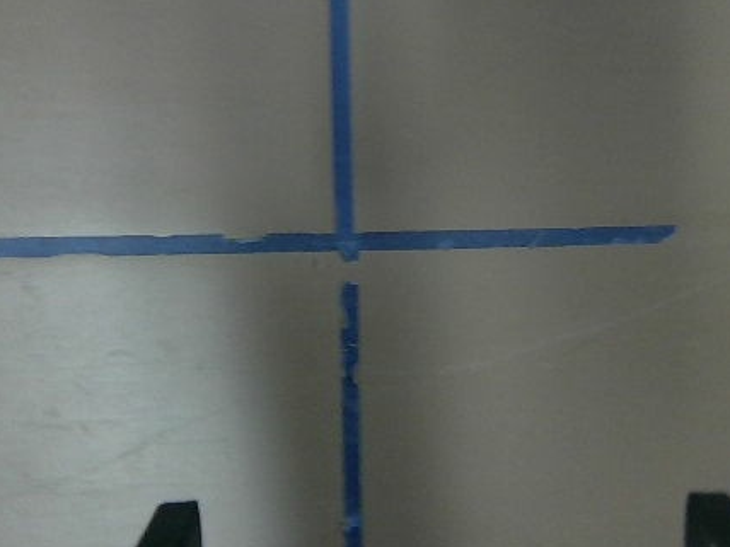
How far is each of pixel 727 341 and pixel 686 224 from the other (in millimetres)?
74

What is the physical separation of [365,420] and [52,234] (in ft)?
0.62

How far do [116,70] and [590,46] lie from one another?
0.792ft

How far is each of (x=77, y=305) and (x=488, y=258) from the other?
0.707 feet

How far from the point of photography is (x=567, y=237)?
42.5 centimetres

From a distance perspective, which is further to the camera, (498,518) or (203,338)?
(498,518)

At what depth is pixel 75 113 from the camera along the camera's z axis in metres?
0.39

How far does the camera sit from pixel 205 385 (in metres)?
0.42

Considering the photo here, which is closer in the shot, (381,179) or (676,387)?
(381,179)

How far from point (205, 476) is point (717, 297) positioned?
29.9cm

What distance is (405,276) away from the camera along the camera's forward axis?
42.1cm

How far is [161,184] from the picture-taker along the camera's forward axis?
399 mm

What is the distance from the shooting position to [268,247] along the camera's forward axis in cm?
41.1

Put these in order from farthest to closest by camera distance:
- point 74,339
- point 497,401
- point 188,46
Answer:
point 497,401 > point 74,339 > point 188,46

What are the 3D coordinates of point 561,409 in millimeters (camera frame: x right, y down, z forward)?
(111, 76, 446)

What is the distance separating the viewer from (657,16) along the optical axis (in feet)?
1.32

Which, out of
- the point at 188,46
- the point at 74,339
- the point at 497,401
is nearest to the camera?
the point at 188,46

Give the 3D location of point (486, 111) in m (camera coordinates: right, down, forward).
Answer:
(0.064, -0.084, 0.406)

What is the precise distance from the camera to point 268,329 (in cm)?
42.1

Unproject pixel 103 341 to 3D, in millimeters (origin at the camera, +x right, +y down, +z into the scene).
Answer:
(-136, 35, 414)

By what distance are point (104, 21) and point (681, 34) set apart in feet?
0.97

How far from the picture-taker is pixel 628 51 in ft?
1.33

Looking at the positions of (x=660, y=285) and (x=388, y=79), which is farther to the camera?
(x=660, y=285)
